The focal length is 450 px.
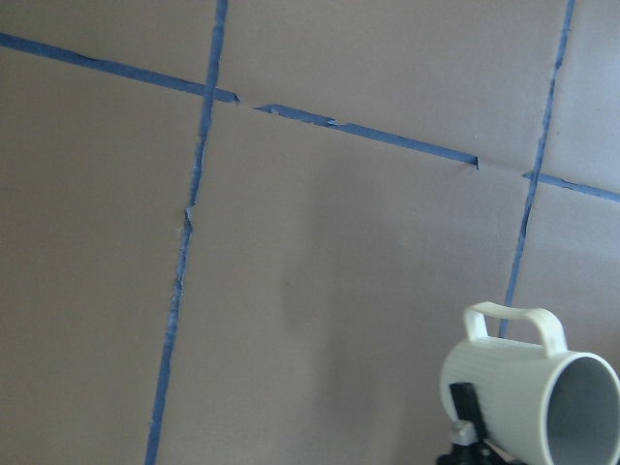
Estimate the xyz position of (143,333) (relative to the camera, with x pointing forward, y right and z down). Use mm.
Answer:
(410, -152, 90)

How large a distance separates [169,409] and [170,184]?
212 millimetres

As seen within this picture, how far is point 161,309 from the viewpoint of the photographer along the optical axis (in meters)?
0.412

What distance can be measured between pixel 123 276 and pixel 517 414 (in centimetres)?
32.8

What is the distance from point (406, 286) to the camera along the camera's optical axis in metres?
0.503

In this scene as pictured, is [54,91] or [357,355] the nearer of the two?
[54,91]

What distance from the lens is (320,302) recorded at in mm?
468

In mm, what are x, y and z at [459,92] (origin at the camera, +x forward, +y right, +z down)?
(494, 163, -156)

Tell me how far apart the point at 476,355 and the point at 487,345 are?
0.039ft

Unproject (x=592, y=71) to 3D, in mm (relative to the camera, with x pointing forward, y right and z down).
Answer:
(558, 351, -204)

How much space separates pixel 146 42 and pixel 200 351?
280 millimetres

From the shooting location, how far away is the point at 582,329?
0.612 metres

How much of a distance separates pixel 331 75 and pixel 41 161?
26.9cm

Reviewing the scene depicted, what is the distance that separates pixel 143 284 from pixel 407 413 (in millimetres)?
332

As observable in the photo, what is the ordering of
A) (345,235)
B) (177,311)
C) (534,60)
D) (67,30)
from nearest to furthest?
(67,30)
(177,311)
(345,235)
(534,60)

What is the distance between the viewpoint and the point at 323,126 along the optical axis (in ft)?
1.458

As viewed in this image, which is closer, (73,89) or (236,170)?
(73,89)

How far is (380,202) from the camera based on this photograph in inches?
18.78

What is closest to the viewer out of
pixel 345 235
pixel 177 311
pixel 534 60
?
pixel 177 311

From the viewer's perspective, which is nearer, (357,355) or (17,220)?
(17,220)

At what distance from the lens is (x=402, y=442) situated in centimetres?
52.9

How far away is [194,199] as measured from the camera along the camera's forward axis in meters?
0.410

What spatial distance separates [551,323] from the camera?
1.040ft
